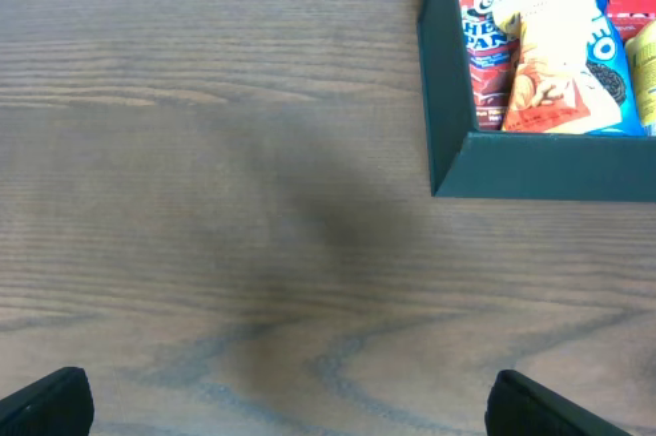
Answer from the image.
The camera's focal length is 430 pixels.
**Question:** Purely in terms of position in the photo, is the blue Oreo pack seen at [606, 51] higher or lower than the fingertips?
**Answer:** Higher

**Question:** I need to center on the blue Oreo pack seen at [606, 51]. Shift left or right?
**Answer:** Right

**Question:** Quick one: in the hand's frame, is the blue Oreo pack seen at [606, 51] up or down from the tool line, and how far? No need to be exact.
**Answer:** Up by 6 cm

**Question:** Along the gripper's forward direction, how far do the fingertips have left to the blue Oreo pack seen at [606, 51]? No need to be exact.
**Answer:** 23 cm

